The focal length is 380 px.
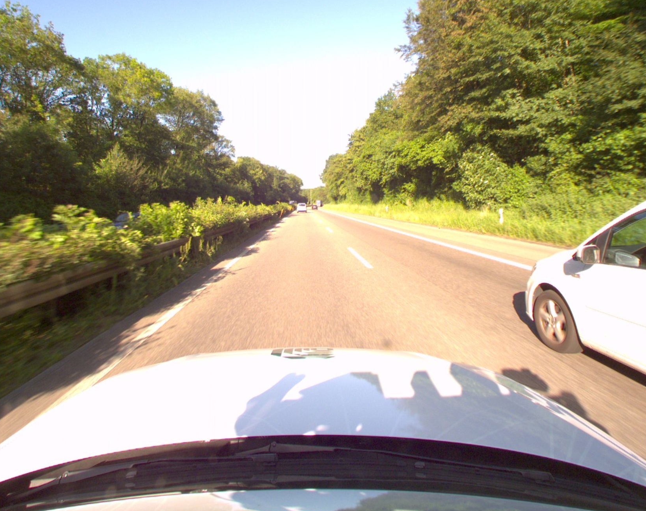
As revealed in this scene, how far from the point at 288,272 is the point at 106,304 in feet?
13.0

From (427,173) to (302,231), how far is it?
61.7 feet

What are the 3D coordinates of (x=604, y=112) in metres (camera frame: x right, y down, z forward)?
(11.24, -5.70, 15.42)

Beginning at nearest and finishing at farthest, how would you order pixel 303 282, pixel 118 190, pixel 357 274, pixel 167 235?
pixel 303 282 → pixel 357 274 → pixel 167 235 → pixel 118 190

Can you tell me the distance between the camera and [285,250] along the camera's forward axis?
12388mm

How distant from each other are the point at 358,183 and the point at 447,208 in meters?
40.2

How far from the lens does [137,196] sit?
4263 centimetres

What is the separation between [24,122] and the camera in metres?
26.4

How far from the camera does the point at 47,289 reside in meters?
4.31

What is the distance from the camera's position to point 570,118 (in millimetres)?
17580

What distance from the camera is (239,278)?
7924 millimetres

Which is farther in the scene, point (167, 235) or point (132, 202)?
point (132, 202)

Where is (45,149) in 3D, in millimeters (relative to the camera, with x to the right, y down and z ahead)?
(-21500, -8029, 27273)

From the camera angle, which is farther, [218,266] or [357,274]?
[218,266]

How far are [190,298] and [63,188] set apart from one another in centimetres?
2960

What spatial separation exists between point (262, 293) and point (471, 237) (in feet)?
39.9

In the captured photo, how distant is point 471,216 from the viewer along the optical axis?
20173 millimetres

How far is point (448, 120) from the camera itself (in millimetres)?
23692

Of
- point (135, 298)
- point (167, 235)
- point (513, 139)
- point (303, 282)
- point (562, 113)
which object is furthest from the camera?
point (513, 139)

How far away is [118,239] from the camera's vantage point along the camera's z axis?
612cm

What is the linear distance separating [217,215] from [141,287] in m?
7.46

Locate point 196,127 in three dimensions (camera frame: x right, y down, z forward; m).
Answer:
(-23.19, -22.99, 65.66)

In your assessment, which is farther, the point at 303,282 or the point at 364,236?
the point at 364,236
